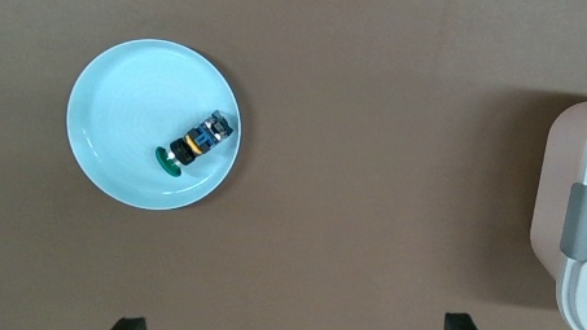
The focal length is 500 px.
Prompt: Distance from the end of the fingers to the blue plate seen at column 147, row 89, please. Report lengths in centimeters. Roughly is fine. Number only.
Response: 44

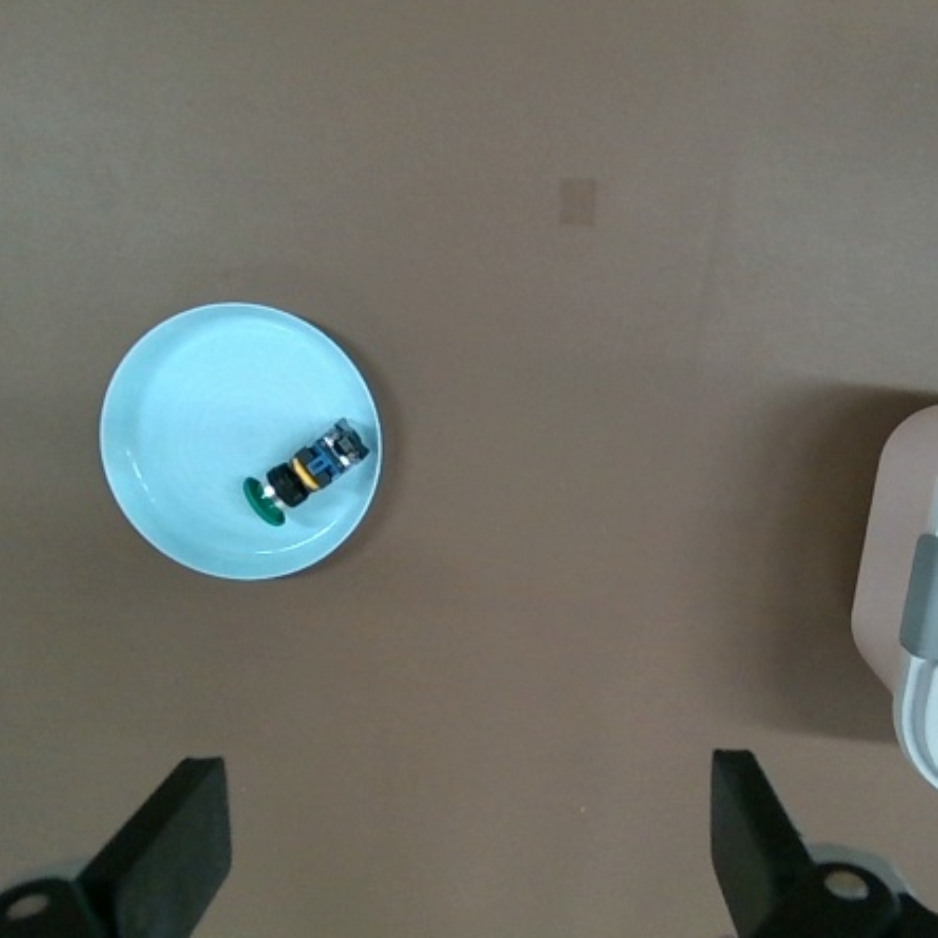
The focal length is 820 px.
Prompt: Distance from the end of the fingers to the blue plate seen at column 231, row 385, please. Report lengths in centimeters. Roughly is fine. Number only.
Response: 44

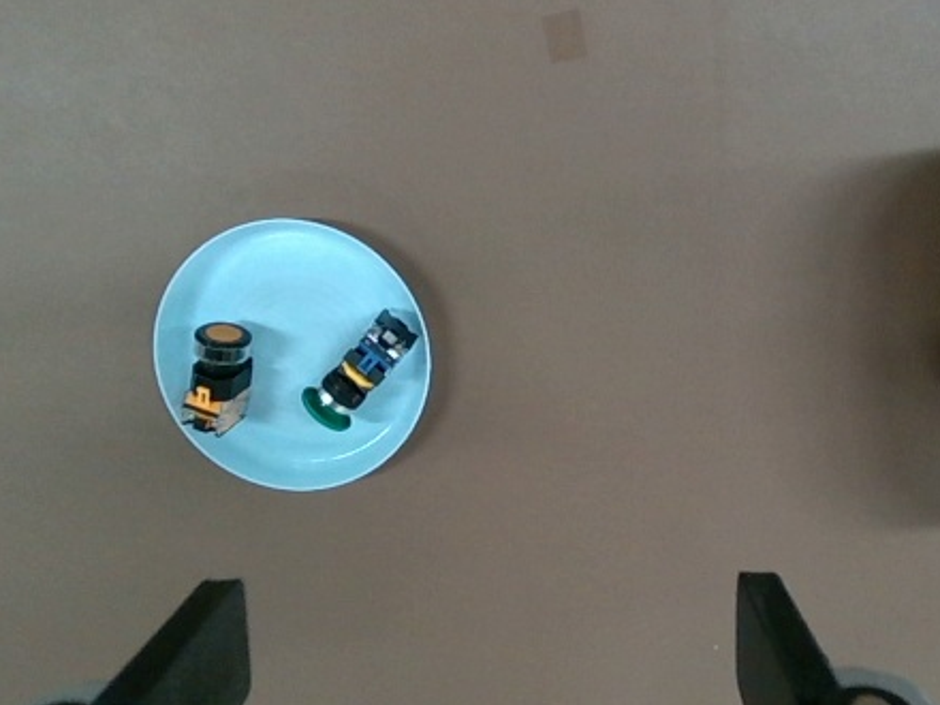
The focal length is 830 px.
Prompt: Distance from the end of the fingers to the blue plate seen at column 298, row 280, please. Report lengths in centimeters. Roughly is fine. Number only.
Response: 42

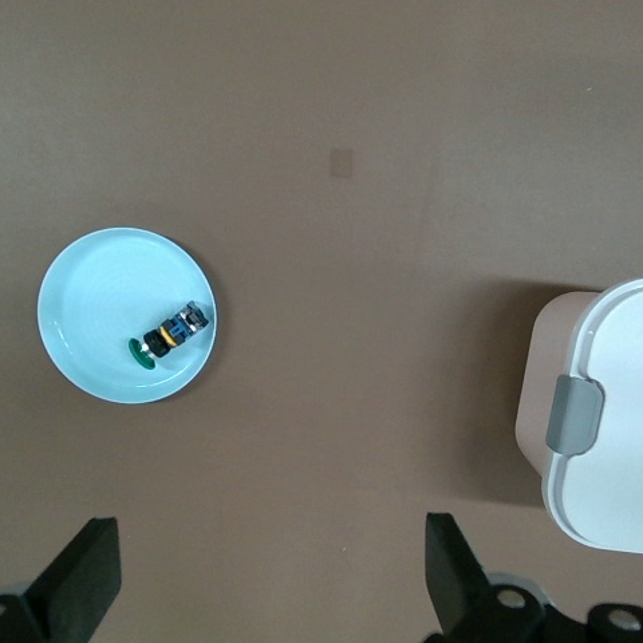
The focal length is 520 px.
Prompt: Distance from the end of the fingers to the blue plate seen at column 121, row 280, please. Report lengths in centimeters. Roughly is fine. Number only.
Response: 44

